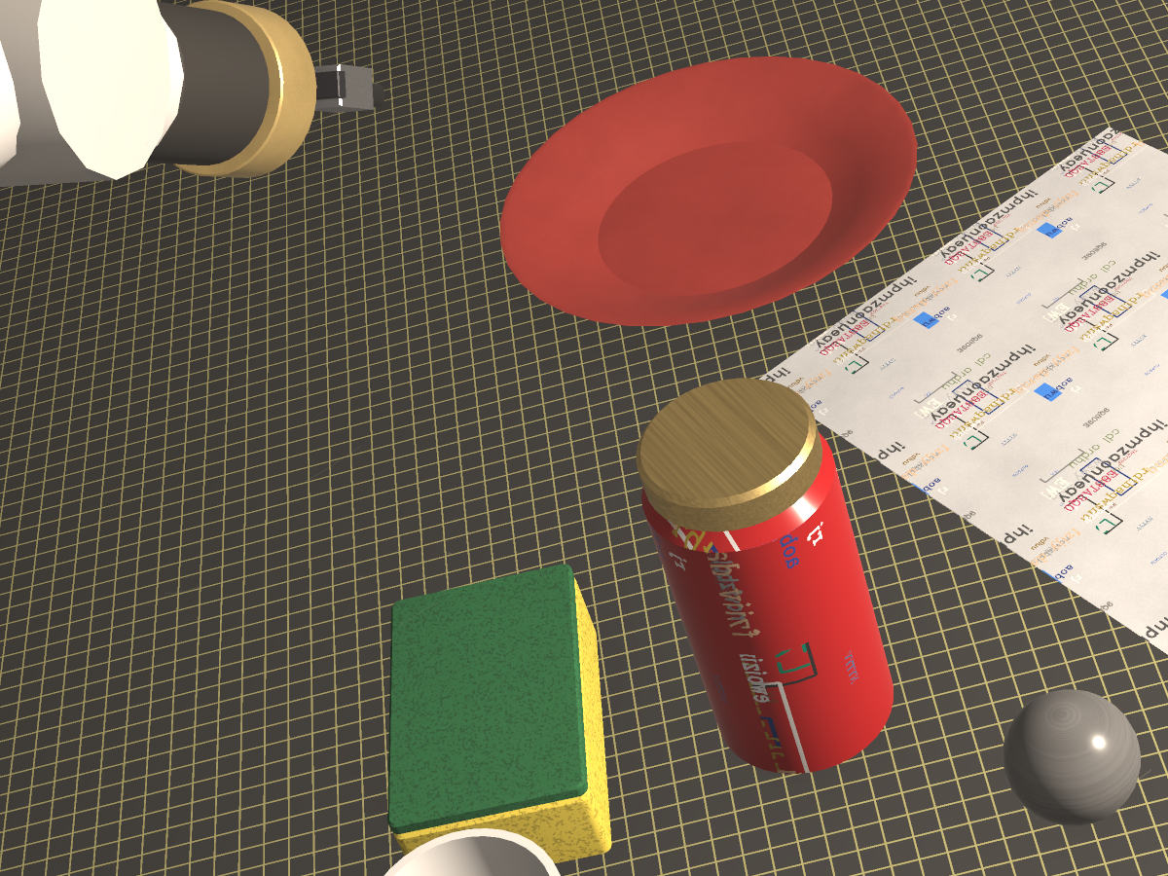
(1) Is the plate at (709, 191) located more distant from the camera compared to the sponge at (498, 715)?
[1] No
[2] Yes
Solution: [2]
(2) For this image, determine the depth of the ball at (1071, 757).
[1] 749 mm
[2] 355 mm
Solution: [1]
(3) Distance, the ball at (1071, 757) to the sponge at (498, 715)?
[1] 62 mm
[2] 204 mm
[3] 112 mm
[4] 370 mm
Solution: [2]
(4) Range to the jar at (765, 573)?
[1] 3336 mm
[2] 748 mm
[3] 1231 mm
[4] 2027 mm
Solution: [2]
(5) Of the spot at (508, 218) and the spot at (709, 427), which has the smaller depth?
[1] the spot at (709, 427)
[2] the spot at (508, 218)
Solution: [1]
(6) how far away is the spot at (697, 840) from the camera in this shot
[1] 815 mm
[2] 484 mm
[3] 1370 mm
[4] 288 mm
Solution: [1]
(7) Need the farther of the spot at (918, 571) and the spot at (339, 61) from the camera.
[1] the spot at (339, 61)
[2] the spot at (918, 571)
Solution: [1]
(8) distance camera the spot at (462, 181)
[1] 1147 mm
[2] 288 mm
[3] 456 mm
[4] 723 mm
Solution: [1]
